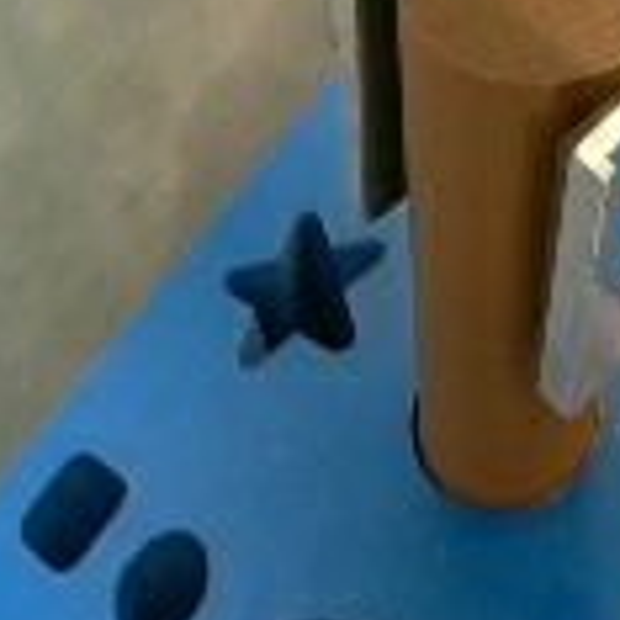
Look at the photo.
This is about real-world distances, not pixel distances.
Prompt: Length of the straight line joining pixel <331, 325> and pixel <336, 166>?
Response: around 3.7 cm

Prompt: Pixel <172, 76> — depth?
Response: around 32.7 cm

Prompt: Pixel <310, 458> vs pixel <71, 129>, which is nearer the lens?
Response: pixel <310, 458>

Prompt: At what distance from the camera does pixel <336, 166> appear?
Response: around 25.7 cm

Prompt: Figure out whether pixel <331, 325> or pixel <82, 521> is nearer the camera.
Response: pixel <82, 521>

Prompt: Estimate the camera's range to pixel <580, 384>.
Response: around 14.2 cm

